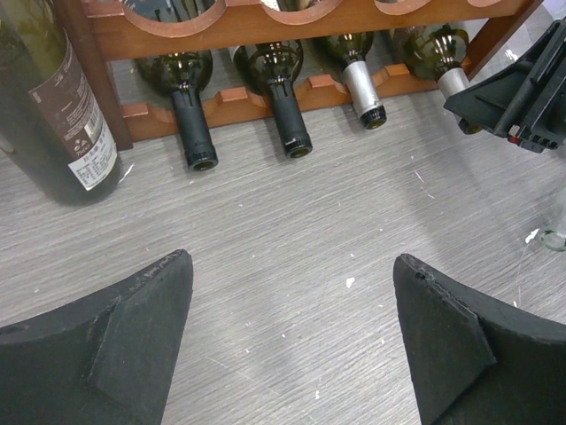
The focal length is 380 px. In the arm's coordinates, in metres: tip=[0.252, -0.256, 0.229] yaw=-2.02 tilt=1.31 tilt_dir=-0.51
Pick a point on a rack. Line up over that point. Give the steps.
Rack: pixel (112, 35)
Where the gripper would land: (243, 334)
Offset right in the picture ~ -0.112 m
Offset up in the picture ~ 0.172 m
Picture right, in the arm's axes = (cos(yaw), sin(yaw)) = (cos(-2.02), sin(-2.02)) = (-0.434, -0.901)
Picture up, in the arm's axes = (-sin(yaw), cos(yaw)) = (0.901, -0.434)
Move = offset right * picture right + offset up * picture up = -0.112 * (-0.434, -0.901) + 0.172 * (0.901, -0.434) = (0.204, 0.026) m
Goal = tip + move = (0.252, -0.256) + (0.204, 0.026) = (0.456, -0.230) m
Distance to move = sqrt(0.204**2 + 0.026**2) = 0.206 m
Lined up before the move (within 0.02 m)? 0.206 >= 0.02, so no
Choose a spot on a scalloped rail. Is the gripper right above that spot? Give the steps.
Scalloped rail: pixel (236, 22)
Where the gripper would land: (243, 334)
Offset right in the picture ~ -0.030 m
Offset up in the picture ~ 0.200 m
Picture right, in the arm's axes = (cos(yaw), sin(yaw)) = (cos(-2.02), sin(-2.02)) = (-0.434, -0.901)
Picture up, in the arm's axes = (-sin(yaw), cos(yaw)) = (0.901, -0.434)
Move = offset right * picture right + offset up * picture up = -0.030 * (-0.434, -0.901) + 0.200 * (0.901, -0.434) = (0.193, -0.060) m
Goal = tip + move = (0.252, -0.256) + (0.193, -0.060) = (0.445, -0.316) m
Distance to move = sqrt(0.193**2 + (-0.060)**2) = 0.202 m
Lined up (within 0.02 m)? 0.202 >= 0.02, so no
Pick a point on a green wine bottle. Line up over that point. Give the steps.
Green wine bottle: pixel (268, 62)
Where the gripper would land: (243, 334)
Offset right in the picture ~ 0.004 m
Offset up in the picture ~ 0.250 m
Picture right, in the arm's axes = (cos(yaw), sin(yaw)) = (cos(-2.02), sin(-2.02)) = (-0.434, -0.901)
Picture up, in the arm's axes = (-sin(yaw), cos(yaw)) = (0.901, -0.434)
Move = offset right * picture right + offset up * picture up = 0.004 * (-0.434, -0.901) + 0.250 * (0.901, -0.434) = (0.224, -0.112) m
Goal = tip + move = (0.252, -0.256) + (0.224, -0.112) = (0.476, -0.368) m
Distance to move = sqrt(0.224**2 + (-0.112)**2) = 0.250 m
Lined up before the move (within 0.02 m)? 0.250 >= 0.02, so no
